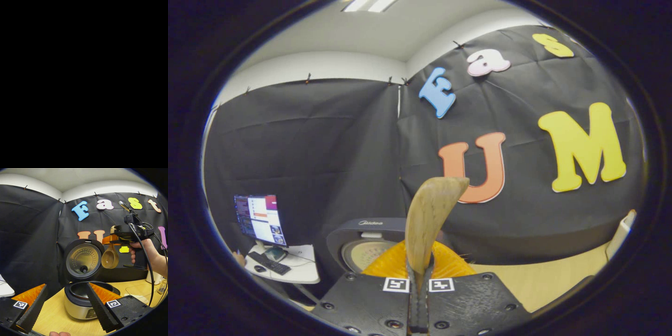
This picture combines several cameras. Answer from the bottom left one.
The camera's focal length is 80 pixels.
Tell me the distance from the viewpoint to the rice cooker at (78, 310). (in m) Return JSON.
=> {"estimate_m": 0.202}
what depth is the surface at (84, 242) at
(in m) Return JSON.
=> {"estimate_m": 0.353}
how far is it the surface at (34, 299) to the rice cooker at (78, 310)
(in m) Return JSON.
=> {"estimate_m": 0.212}
